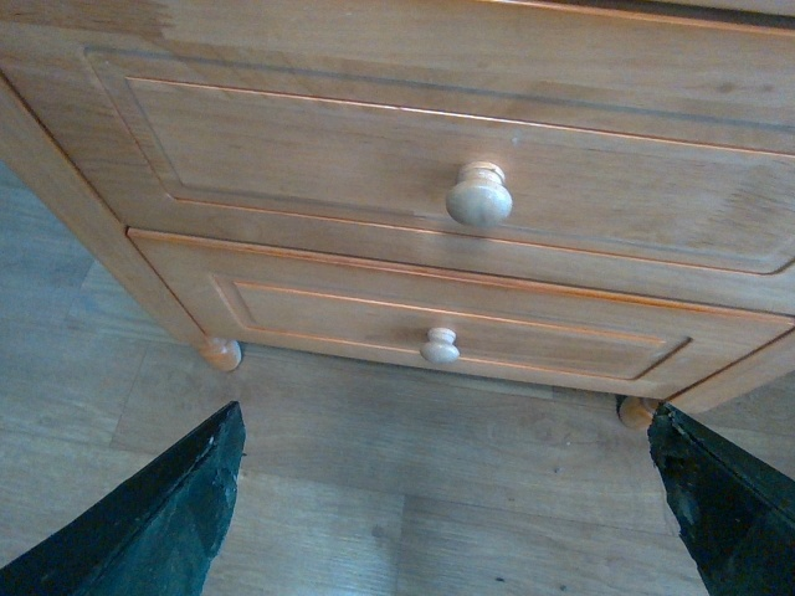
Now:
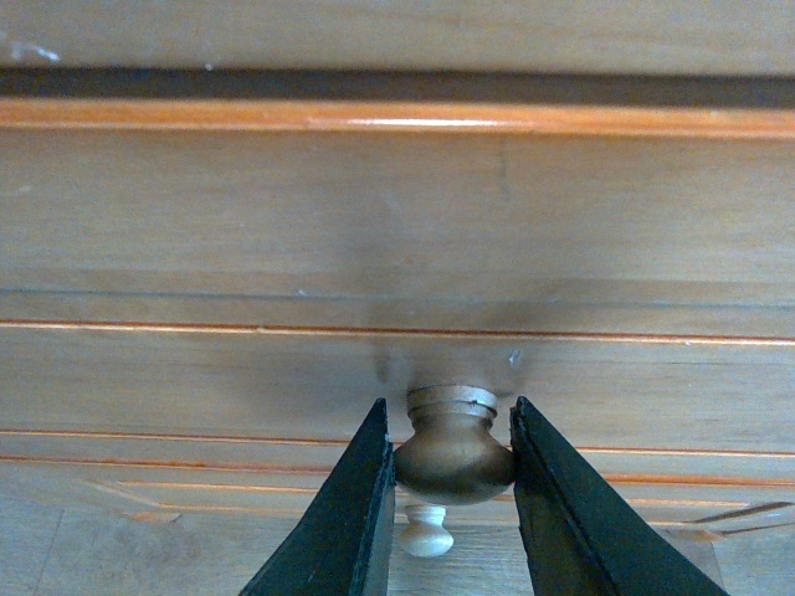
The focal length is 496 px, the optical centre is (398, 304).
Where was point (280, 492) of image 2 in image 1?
[344, 294]
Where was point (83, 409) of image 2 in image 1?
[278, 162]
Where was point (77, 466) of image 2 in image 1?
[227, 243]
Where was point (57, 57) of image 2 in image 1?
out of view
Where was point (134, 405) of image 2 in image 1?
[308, 159]
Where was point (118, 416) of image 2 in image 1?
[291, 173]
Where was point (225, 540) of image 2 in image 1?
[270, 390]
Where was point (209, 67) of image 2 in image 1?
out of view
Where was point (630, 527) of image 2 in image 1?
on the gripper
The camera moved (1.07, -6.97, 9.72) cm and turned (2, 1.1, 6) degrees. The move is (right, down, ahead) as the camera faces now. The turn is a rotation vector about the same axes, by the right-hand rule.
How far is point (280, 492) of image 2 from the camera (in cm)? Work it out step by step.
Same point in image 1: (344, 294)
Lens distortion: small
Without the rotation = (344, 294) rotated by (-2, -1.1, -6) degrees = (335, 317)
Parallax in y = 317 − 492 = -175 px
Pixels from centre = 317 − 304 = 13 px
Depth = (focal length × move down − pixels from centre × move ahead) / parallax = (496 × (-6.97) − 13 × 9.72) / (-175) = (-3457.12 − 126.36) / (-175) = -3583.48 / (-175) = 20.5 cm
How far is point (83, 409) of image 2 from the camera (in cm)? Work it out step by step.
Same point in image 1: (278, 162)
Lens distortion: small
Without the rotation = (278, 162) rotated by (-2, -1.1, -6) degrees = (256, 194)
Parallax in y = 194 − 409 = -215 px
Pixels from centre = 194 − 304 = -110 px
Depth = (focal length × move down − pixels from centre × move ahead) / parallax = (496 × (-6.97) − (-110) × 9.72) / (-215) = (-3457.12 − (-1069.2)) / (-215) = -2387.92 / (-215) = 11.1 cm
